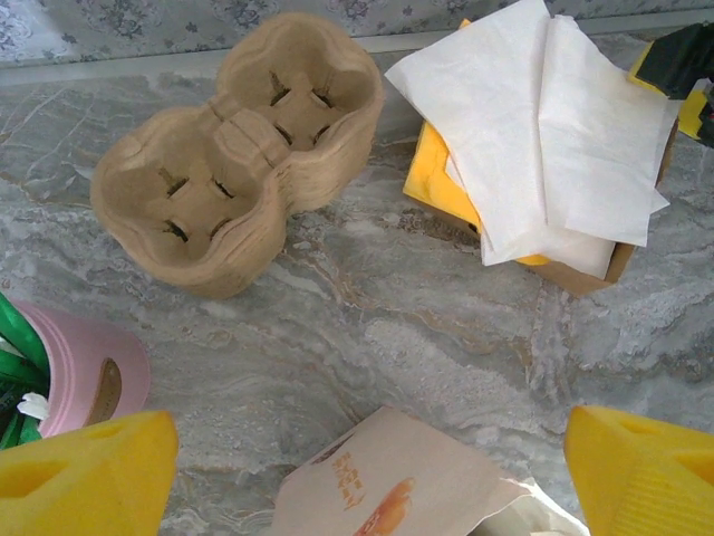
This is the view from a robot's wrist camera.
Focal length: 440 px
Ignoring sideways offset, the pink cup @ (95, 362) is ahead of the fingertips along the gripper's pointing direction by 15.4 cm.
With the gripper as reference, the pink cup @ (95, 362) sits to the left.
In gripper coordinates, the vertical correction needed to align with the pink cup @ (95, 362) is 10.2 cm down.
